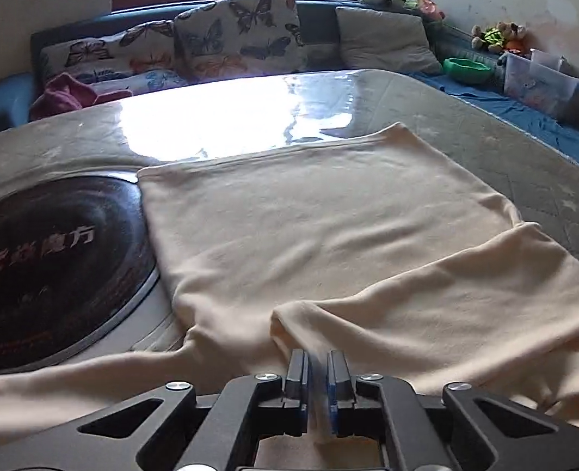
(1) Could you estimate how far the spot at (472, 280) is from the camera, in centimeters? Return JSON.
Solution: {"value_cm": 23.5}
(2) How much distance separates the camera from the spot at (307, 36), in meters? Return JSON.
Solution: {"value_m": 1.955}
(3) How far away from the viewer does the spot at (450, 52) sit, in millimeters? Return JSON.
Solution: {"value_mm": 2151}
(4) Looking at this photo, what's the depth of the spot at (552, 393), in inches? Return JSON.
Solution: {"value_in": 6.4}
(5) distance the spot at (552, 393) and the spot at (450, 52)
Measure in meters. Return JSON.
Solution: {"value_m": 2.468}
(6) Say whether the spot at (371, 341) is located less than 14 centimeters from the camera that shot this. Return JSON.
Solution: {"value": false}
